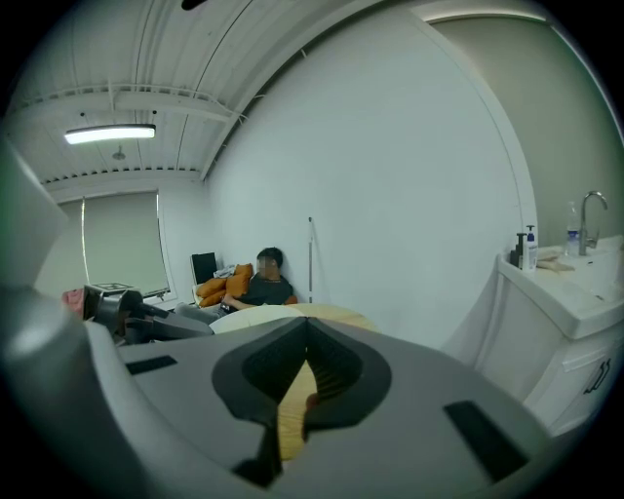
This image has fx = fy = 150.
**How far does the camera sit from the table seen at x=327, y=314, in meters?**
0.523 m

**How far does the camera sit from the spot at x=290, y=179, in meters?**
1.063 m

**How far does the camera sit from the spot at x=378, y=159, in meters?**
0.646 m

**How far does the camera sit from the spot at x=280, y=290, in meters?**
1.112 m

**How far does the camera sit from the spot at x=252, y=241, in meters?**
1.571 m

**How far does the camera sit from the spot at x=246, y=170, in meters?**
1.483 m

